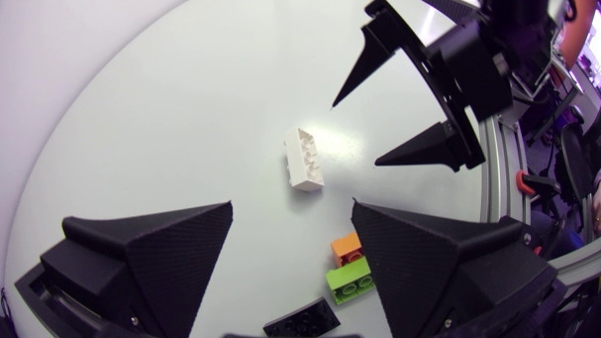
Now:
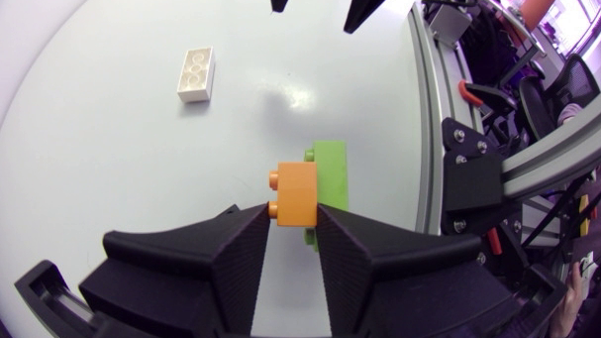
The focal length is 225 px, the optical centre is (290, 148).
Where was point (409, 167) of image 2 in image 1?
hidden
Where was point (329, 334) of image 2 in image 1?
out of view
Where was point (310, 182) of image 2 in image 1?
hidden
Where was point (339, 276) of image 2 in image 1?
on the gripper
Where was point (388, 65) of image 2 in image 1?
hidden
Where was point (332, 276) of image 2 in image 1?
on the gripper
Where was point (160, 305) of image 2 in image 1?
on the gripper
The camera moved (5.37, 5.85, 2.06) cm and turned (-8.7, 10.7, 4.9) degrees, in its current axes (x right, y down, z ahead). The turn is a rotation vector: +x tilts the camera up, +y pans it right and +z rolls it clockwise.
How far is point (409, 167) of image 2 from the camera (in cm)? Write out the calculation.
In image 1: hidden, so can't triangulate
Estimated depth: about 21.4 cm
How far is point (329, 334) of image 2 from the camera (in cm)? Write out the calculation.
In image 1: out of view, so can't triangulate
Estimated depth: about 14.6 cm
